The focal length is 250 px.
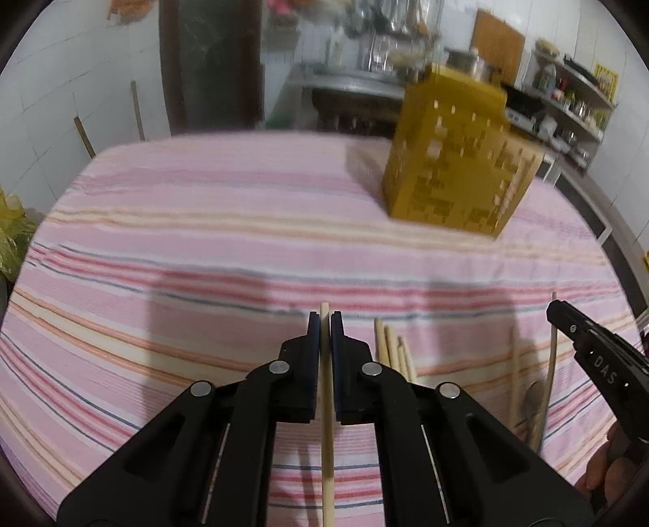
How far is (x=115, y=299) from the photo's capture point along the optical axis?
15.6 centimetres

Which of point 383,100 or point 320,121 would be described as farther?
point 320,121

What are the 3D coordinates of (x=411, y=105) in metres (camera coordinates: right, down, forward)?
(0.084, -0.148, 0.200)

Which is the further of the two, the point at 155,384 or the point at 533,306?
the point at 533,306

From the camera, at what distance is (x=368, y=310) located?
18.4cm

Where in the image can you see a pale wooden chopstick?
[327, 446]

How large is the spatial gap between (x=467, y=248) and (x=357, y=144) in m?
0.23

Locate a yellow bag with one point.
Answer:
(12,234)

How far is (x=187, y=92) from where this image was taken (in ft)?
3.68

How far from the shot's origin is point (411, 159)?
20.3cm

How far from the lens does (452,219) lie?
0.819 feet

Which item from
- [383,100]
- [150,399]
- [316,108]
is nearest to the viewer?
[150,399]

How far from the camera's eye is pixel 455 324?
7.10 inches

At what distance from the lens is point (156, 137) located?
129.9 cm

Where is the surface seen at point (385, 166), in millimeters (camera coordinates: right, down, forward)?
(83, -126, 322)

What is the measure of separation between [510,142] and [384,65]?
1.29 meters

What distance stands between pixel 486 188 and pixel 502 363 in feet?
0.56

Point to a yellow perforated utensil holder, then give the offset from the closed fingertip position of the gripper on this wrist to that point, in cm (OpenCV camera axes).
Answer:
(454, 179), offset (12.7, -11.2, 8.2)

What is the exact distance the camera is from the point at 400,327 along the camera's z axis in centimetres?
17.6

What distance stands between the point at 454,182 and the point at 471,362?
0.542 ft

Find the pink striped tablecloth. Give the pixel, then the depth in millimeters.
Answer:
[203, 251], 199 millimeters
